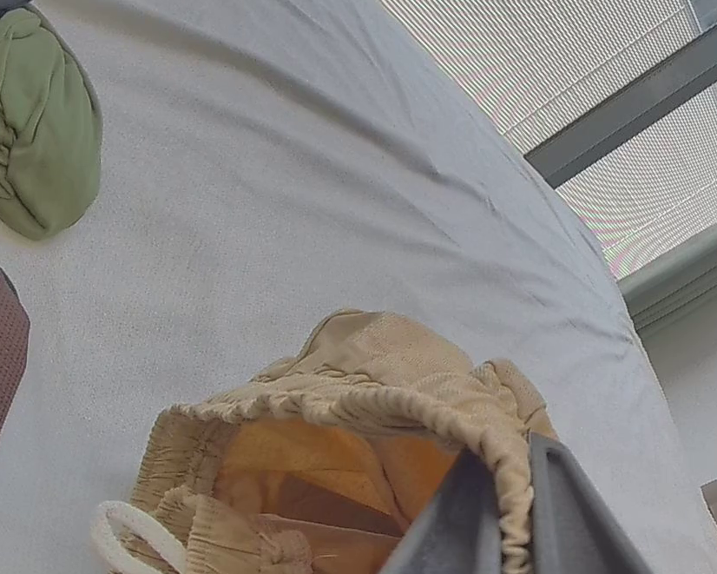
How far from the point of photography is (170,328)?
10.95 inches

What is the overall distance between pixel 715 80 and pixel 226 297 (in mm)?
1505

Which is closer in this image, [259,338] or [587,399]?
[259,338]

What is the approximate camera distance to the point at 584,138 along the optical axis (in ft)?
4.230

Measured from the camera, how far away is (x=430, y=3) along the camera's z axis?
107.6cm

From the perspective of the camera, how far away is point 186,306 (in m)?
0.292

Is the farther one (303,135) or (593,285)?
(593,285)

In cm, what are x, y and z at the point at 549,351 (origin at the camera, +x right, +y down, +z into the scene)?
(28.8, 10.7, 65.6)

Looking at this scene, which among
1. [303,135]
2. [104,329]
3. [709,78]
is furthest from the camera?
[709,78]

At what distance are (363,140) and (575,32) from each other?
100.2 cm

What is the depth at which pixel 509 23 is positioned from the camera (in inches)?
43.23

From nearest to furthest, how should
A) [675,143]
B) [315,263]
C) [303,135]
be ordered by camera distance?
[315,263] → [303,135] → [675,143]

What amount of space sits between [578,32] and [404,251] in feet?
3.580

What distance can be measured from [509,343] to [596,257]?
38.74 inches

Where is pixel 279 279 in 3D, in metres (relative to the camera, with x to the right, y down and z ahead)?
(-0.061, -0.005, 0.356)

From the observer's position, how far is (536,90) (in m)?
1.262

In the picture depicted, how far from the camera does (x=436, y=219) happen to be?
599mm

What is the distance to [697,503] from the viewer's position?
798 mm

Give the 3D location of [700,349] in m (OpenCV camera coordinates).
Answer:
(1.487, 0.345, 1.642)

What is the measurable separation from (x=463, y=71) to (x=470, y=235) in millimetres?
820

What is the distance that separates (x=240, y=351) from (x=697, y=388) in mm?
2053

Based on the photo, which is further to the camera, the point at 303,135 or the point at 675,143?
the point at 675,143

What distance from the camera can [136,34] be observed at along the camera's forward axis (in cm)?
34.0
